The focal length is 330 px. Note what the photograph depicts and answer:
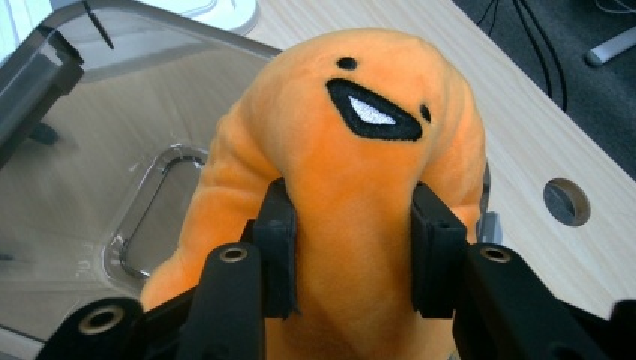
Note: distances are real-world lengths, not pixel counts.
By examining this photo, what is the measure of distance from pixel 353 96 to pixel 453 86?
0.108 feet

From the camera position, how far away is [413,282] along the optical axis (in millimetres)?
81

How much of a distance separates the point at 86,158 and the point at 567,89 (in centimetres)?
155.5

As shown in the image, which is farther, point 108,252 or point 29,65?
point 108,252

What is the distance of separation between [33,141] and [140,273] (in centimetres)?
14.6

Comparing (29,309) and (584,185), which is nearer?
(29,309)

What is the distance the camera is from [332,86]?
0.266 feet

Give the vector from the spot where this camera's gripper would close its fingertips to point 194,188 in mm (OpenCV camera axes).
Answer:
(-112, 1, 160)

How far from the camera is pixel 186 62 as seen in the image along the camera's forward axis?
19.3 cm

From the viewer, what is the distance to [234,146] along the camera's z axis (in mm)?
104

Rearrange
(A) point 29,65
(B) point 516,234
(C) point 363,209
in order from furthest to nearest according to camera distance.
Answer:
(B) point 516,234 → (A) point 29,65 → (C) point 363,209

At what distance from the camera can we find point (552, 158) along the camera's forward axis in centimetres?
33.6

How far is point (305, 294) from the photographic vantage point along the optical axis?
0.08 meters

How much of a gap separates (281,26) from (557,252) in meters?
0.35

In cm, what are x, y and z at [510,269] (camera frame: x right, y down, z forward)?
(3.8, 1.8, 6.4)

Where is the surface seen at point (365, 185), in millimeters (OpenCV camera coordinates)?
(11, 1, 78)

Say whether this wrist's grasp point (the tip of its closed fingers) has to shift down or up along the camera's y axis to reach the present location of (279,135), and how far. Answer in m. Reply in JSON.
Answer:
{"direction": "up", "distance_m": 0.018}

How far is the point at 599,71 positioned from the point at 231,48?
1.68 metres

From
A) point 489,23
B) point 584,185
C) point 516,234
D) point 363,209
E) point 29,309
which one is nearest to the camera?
point 363,209

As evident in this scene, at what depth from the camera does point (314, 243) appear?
0.08 m

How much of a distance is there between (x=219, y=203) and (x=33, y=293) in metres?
0.23

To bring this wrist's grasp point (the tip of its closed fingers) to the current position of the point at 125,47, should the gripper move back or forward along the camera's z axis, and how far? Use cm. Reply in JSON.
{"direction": "forward", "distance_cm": 7.3}

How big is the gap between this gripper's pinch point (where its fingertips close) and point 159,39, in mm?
145

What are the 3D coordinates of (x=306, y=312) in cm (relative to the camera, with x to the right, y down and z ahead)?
(-0.3, 3.4, 8.4)

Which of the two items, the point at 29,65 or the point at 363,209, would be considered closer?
the point at 363,209

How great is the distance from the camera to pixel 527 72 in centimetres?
125.2

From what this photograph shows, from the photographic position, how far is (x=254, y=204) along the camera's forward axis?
106mm
